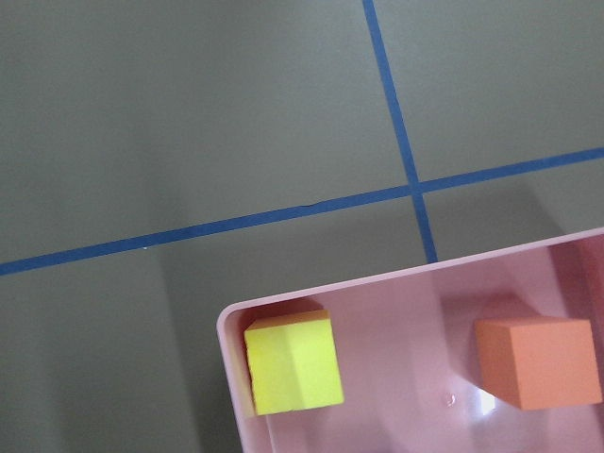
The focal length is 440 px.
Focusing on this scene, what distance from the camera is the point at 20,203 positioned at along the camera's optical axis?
0.379 metres

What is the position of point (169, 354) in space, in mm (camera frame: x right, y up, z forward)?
(-113, -107, 373)

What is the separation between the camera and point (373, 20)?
408 millimetres

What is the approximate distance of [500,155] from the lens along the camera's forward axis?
1.317 ft

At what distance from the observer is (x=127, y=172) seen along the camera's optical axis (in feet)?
1.266

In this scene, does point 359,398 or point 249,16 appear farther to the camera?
point 249,16

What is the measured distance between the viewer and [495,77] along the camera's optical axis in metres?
0.408

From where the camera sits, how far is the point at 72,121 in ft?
1.273

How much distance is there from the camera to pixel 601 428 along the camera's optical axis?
37.9 centimetres

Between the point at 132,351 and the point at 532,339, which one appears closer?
the point at 532,339

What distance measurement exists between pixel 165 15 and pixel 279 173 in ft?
0.589

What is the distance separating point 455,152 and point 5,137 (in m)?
0.402

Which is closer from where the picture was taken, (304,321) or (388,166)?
(304,321)

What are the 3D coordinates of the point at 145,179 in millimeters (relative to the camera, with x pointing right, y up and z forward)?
(-138, 43, 386)

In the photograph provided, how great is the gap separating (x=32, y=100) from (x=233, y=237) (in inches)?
8.54

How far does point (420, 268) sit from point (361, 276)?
10.6 cm

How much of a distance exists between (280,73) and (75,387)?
32.6 centimetres

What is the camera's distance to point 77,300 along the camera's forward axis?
374 mm

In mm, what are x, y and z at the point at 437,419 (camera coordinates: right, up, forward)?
(115, -163, 373)

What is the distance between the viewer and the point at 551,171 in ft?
1.320

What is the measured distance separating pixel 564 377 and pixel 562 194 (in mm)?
168
